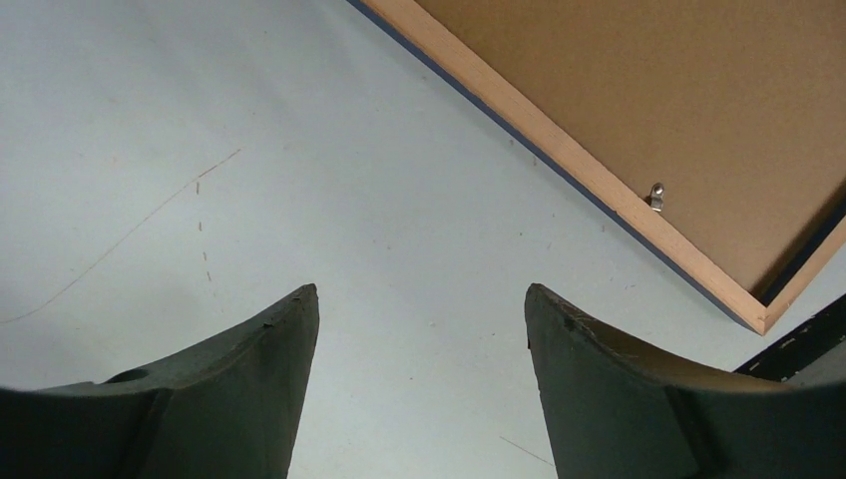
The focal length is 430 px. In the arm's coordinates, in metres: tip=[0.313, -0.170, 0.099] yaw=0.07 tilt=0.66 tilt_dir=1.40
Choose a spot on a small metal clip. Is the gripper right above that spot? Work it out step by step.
Small metal clip: at (656, 197)
Where the gripper would land: (393, 237)
Error right in the image: about 0.157 m
Error up in the image: about 0.018 m
Image right, in the arm's axes = (cos(yaw), sin(yaw)) = (cos(0.07), sin(0.07)) = (0.998, 0.070)
Image up, in the arm's axes = (-sin(yaw), cos(yaw)) = (-0.070, 0.998)
Move = error right * image right + error up * image up = 0.157 * (0.998, 0.070) + 0.018 * (-0.070, 0.998) = (0.155, 0.029) m
New position = tip + move = (0.313, -0.170) + (0.155, 0.029) = (0.468, -0.141) m
Distance to move = sqrt(0.155^2 + 0.029^2) = 0.158 m
Lined up (within 0.02 m)? 0.158 >= 0.02, so no
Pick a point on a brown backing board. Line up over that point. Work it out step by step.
Brown backing board: at (694, 90)
Where the gripper would land: (393, 237)
Error right in the image: about 0.170 m
Error up in the image: about 0.078 m
Image right, in the arm's axes = (cos(yaw), sin(yaw)) = (cos(0.07), sin(0.07)) = (0.998, 0.070)
Image up, in the arm's axes = (-sin(yaw), cos(yaw)) = (-0.070, 0.998)
Move = error right * image right + error up * image up = 0.170 * (0.998, 0.070) + 0.078 * (-0.070, 0.998) = (0.164, 0.090) m
New position = tip + move = (0.313, -0.170) + (0.164, 0.090) = (0.477, -0.080) m
Distance to move = sqrt(0.164^2 + 0.090^2) = 0.187 m
Lined up before the move (within 0.02 m)? 0.187 >= 0.02, so no
